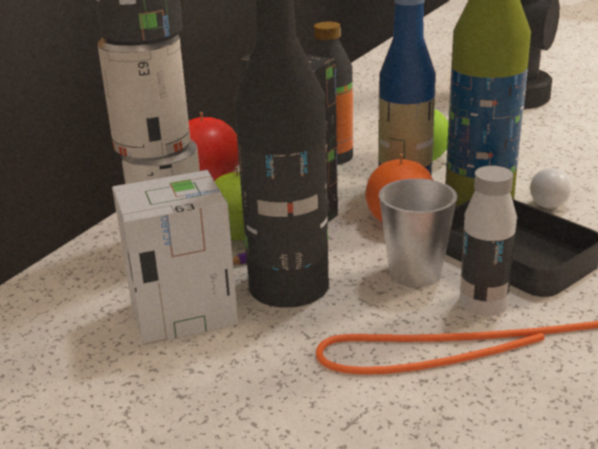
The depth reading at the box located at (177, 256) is 67 cm.
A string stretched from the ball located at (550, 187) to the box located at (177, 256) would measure 42 cm.
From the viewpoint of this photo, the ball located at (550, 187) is 87 cm away.
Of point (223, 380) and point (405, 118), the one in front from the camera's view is point (223, 380).
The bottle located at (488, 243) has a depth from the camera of 69 cm.
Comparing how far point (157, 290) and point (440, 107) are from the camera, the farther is point (440, 107).
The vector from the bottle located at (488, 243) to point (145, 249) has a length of 28 cm.
